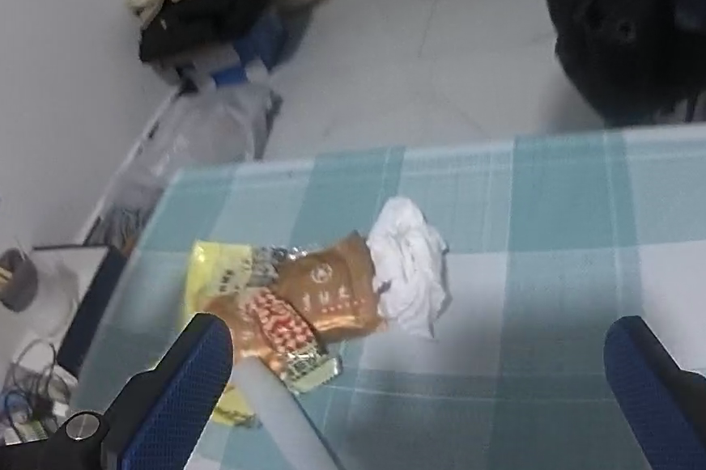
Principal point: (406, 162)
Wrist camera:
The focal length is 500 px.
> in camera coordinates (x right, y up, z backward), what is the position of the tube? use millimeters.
-59, -127, -217
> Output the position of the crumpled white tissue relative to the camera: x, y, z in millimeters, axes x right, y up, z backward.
-6, -48, -269
